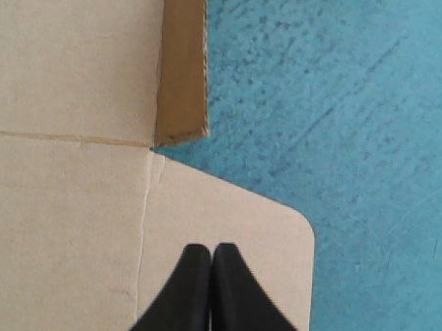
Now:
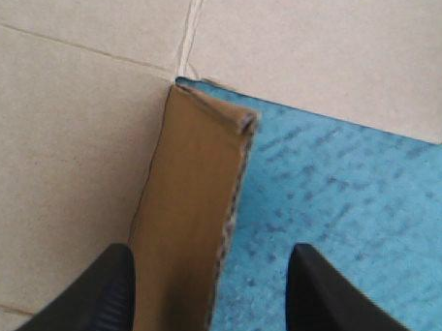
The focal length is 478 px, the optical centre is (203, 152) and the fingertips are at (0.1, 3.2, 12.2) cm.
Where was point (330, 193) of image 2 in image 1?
[279, 32]
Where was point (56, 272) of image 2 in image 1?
[115, 111]
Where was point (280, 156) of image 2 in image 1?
[243, 13]
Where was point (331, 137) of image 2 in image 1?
out of view
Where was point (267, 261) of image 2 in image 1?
[248, 84]
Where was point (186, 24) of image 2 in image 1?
out of view
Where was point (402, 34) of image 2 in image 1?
out of view
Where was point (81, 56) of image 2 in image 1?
out of view
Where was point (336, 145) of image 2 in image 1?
[277, 0]
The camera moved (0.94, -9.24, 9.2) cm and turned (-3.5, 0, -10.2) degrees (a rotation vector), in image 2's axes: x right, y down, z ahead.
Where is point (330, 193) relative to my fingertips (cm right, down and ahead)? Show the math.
Same point in image 1: (279, 32)
Lens distortion: small
Corrected for the turn = (279, 32) rotated by (3.5, 0, 10.2) degrees = (303, 16)
Parallax in y = 16 - 193 = -177 px
Pixels from centre = 16 - 152 = -136 px
Depth = (focal length × move down - pixels from centre × move ahead) / parallax = (478 × (-9.24) - (-136) × 9.2) / (-177) = (-4416.72 - (-1251.2)) / (-177) = -3165.52 / (-177) = 17.9 cm
Right of the camera = (x - centre x) × depth / focal length = (330 - 203) × 17.9 / 478 = 4.8 cm
Down from the camera = (y - centre y) × depth / focal length = (193 - 152) × 17.9 / 478 = 1.5 cm
From the fingertips = (right, down, depth) - fingertips = (4.8, 1.5, 17.9) - (0.1, 3.2, 12.2) = (4.7, -1.7, 5.7) cm
Would closing now pinch that exact spot? no
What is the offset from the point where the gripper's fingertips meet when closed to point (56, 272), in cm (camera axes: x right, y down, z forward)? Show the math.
Same point in image 1: (115, 111)
Lens distortion: small
Corrected for the turn = (115, 111) rotated by (3.5, 0, 10.2) degrees = (126, 66)
Parallax in y = 66 - 272 = -206 px
Pixels from centre = 66 - 152 = -86 px
Depth = (focal length × move down - pixels from centre × move ahead) / parallax = (478 × (-9.24) - (-86) × 9.2) / (-206) = (-4416.72 - (-791.2)) / (-206) = -3625.52 / (-206) = 17.6 cm
Right of the camera = (x - centre x) × depth / focal length = (56 - 203) × 17.6 / 478 = -5.4 cm
Down from the camera = (y - centre y) × depth / focal length = (272 - 152) × 17.6 / 478 = 4.4 cm
From the fingertips = (right, down, depth) - fingertips = (-5.4, 4.4, 17.6) - (0.1, 3.2, 12.2) = (-5.5, 1.2, 5.4) cm
Would closing now pinch that exact spot? no
